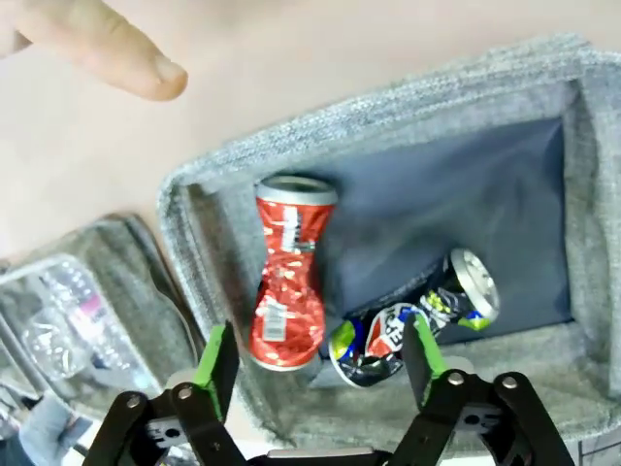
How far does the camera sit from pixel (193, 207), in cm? 21.8 centimetres or so.
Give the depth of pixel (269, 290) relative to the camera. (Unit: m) About 0.219 metres from the camera.
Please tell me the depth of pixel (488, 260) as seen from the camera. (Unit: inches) About 8.6 inches.
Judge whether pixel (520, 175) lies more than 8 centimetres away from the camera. Yes.
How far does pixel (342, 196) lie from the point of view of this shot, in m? Roughly 0.230 metres.
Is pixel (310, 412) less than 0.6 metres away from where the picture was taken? Yes.
